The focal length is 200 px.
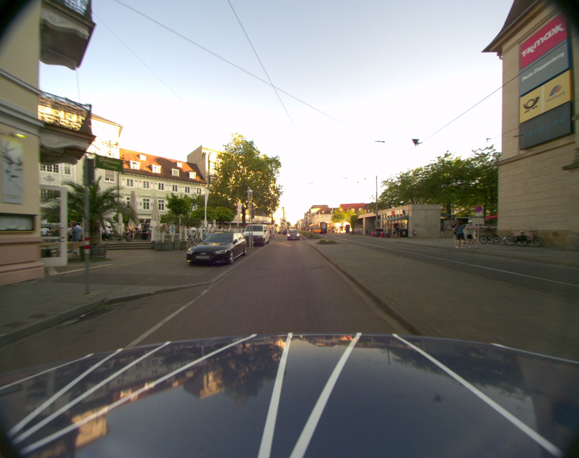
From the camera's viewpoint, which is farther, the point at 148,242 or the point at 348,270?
the point at 148,242

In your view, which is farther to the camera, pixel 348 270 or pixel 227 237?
pixel 227 237

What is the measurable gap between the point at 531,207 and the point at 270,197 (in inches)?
1193

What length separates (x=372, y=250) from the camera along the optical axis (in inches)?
543

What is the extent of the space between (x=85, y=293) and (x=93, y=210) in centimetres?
694

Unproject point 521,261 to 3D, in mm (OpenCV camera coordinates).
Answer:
(10293, 1368, 9077)

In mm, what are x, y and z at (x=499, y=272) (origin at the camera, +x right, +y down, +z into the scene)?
(7122, 1391, 6939)

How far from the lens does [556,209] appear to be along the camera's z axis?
13.5 meters

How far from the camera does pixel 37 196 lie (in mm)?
5856

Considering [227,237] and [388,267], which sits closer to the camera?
[388,267]

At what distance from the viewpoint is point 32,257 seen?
18.9 feet

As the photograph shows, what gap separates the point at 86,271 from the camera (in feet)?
24.7

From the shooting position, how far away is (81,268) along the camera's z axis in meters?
8.38

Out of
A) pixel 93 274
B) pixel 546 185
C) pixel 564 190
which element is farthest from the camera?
pixel 546 185

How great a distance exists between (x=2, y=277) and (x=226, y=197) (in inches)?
1136

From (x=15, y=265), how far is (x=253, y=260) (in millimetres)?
7640

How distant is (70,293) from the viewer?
5.23m

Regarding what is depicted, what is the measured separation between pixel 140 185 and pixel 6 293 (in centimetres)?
3894

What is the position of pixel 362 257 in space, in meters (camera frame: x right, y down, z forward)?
(3.48, 1.28, 9.85)

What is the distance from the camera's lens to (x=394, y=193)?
42.6 m

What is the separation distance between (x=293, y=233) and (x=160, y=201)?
92.8 ft

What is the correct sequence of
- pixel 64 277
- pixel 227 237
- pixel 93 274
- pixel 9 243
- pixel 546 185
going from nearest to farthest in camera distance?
pixel 9 243 → pixel 64 277 → pixel 93 274 → pixel 227 237 → pixel 546 185

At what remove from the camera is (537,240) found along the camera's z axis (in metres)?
14.2
